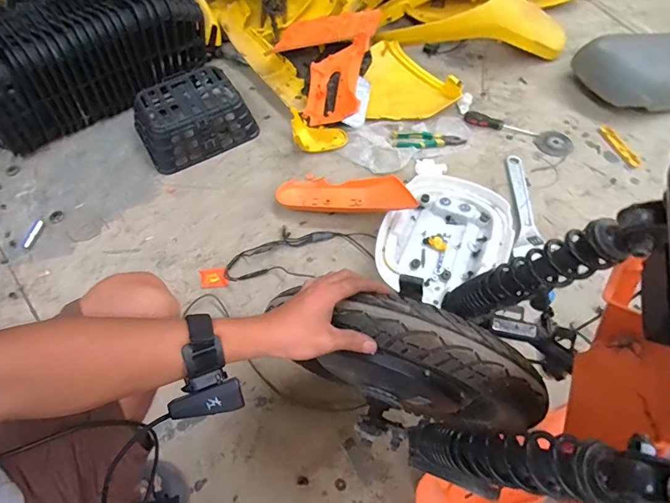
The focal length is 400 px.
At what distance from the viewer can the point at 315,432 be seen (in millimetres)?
737

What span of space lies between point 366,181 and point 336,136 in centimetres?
20.3

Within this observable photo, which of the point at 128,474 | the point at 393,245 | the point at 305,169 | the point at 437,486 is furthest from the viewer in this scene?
the point at 305,169

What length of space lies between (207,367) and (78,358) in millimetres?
108

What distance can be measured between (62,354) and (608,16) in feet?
6.171

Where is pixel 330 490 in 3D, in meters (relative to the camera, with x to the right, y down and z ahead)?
(-0.010, 0.404, 0.683)

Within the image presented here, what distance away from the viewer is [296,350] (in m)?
0.403

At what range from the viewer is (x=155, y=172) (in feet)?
3.485

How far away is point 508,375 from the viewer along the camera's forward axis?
0.438m

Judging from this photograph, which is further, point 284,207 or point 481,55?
point 481,55

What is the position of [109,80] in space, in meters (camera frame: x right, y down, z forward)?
(-0.639, -0.485, 1.079)

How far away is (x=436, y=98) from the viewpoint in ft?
4.009

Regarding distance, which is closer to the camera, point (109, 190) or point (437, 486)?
point (437, 486)

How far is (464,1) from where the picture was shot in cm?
143.5

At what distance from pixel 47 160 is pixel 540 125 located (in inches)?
54.06

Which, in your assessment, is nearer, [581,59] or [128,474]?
[128,474]

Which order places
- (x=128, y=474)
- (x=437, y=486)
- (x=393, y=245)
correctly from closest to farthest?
1. (x=128, y=474)
2. (x=437, y=486)
3. (x=393, y=245)

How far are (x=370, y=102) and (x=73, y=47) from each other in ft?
2.642

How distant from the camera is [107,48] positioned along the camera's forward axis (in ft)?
3.371

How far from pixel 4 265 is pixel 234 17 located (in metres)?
1.035

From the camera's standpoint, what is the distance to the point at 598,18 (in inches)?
58.08

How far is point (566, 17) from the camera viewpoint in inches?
56.54

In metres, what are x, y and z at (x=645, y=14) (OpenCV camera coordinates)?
(1.075, -0.828, 1.529)
